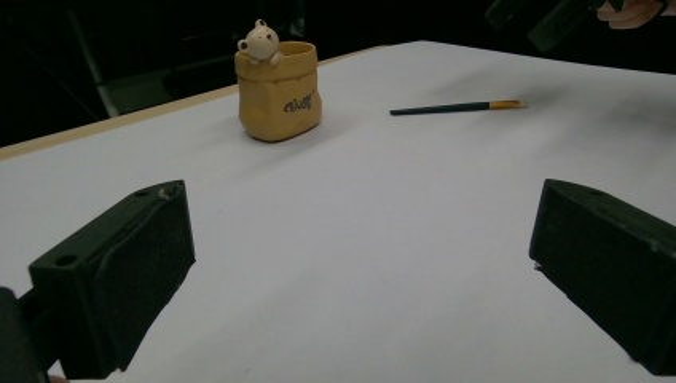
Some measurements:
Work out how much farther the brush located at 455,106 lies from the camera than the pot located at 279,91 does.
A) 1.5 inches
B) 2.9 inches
B
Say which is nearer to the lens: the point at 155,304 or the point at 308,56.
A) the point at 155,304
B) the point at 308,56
A
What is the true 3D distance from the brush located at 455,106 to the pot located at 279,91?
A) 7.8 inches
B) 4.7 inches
A
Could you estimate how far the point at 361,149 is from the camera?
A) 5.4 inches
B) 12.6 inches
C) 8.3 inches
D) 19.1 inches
B
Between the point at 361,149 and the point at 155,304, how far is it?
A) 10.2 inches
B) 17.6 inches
A
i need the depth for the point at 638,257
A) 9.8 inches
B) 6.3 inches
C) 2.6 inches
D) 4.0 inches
C
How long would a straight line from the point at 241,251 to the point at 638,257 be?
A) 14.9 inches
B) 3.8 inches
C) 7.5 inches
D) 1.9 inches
C
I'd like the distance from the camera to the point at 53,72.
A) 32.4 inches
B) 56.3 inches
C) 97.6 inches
B
